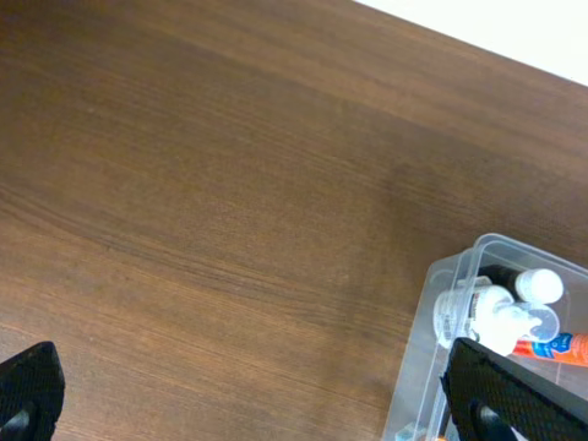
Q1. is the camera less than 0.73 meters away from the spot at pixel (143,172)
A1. yep

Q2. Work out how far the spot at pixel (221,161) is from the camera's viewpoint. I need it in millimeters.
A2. 457

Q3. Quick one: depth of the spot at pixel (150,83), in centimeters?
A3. 46.2

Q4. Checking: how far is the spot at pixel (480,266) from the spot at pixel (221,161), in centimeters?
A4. 30.3

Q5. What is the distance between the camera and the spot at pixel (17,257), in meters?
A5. 0.387

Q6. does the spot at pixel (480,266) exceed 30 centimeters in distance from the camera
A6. yep

